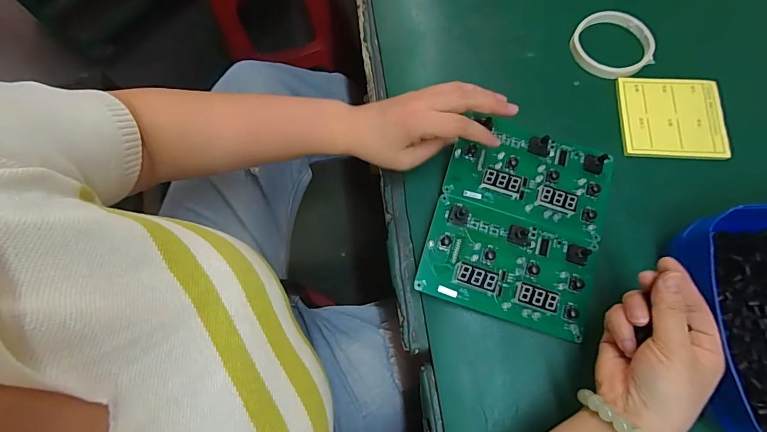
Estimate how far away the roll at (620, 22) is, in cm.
47.2
